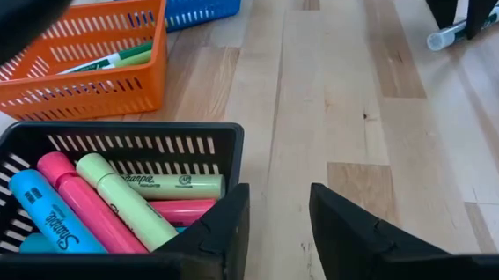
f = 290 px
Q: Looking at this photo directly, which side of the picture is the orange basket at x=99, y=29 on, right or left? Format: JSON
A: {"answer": "left"}
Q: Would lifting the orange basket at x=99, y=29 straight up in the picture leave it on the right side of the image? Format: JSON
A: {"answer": "no"}
